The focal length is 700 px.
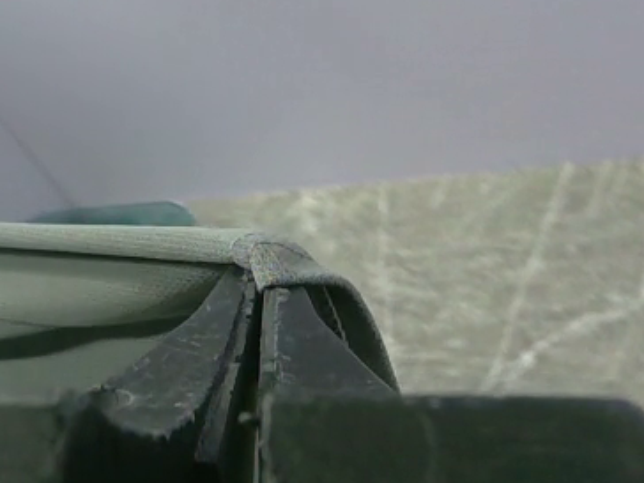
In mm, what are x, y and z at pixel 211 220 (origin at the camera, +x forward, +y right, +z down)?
(1047, -168, -33)

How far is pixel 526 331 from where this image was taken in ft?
2.434

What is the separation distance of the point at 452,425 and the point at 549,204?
2.768ft

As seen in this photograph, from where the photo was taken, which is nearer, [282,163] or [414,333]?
[414,333]

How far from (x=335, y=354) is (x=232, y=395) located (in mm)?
16

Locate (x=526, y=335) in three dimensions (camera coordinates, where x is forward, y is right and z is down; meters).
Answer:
(0.740, 0.211, 0.096)

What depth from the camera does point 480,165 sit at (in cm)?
90.2

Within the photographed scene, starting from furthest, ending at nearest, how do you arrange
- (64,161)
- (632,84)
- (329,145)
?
(64,161)
(329,145)
(632,84)

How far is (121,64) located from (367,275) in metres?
0.427

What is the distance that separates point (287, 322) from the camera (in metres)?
0.102

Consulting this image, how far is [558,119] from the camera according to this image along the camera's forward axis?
814mm

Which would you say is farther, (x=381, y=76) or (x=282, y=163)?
(x=282, y=163)

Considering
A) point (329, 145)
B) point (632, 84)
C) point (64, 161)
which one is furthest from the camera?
point (64, 161)

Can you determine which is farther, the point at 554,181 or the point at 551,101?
the point at 554,181

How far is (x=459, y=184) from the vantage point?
90.8cm

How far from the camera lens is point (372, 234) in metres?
0.909

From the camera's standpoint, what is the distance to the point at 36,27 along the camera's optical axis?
2.900 ft

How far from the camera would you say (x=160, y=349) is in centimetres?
9.3

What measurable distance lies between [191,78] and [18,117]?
13.54 inches

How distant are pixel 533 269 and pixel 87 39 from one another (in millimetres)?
624

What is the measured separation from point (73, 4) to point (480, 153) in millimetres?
546

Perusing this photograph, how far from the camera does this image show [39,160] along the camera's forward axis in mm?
1132

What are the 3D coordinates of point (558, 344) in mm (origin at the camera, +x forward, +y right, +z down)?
(720, 237, 102)
